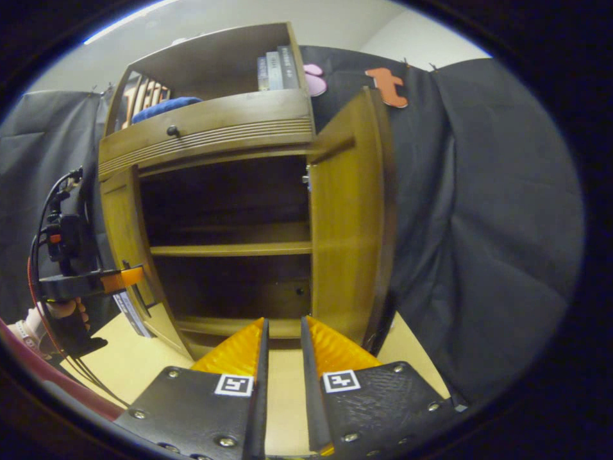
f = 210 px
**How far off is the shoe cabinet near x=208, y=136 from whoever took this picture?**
317 mm

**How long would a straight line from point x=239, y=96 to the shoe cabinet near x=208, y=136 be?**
115 mm

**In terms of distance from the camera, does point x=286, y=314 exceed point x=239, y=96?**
yes

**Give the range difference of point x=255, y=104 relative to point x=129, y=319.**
-107 mm

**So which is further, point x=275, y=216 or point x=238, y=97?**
point x=275, y=216

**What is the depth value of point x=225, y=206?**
655 mm

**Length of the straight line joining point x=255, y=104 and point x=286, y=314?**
594 mm

